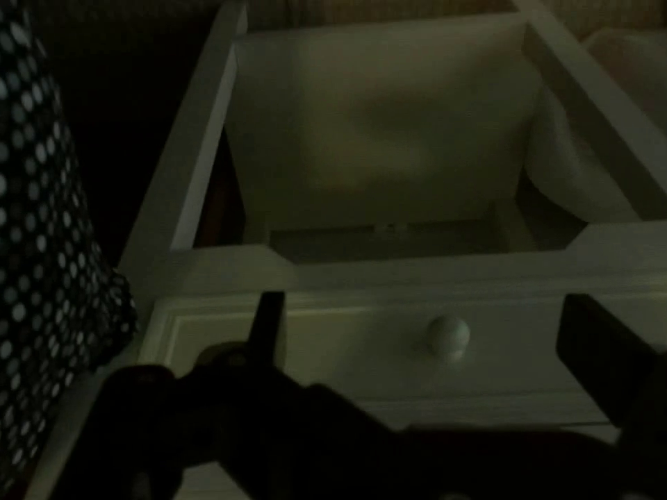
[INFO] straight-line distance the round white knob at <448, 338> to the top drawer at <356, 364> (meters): 0.04
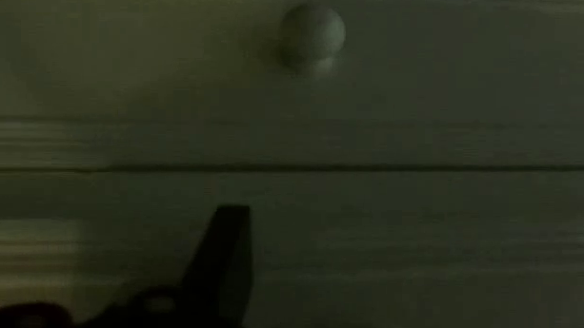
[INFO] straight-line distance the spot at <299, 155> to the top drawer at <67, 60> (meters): 0.07
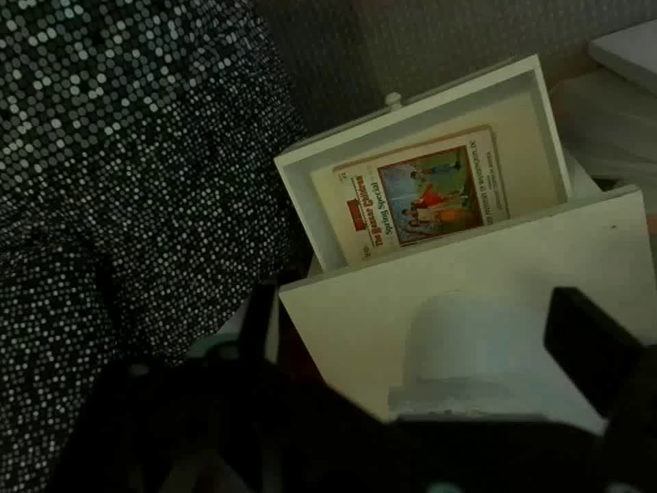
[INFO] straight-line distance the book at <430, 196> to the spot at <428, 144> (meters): 0.07
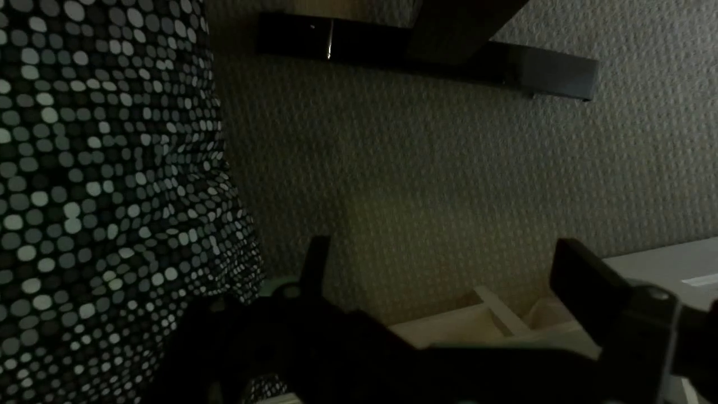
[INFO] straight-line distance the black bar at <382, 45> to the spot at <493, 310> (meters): 0.51
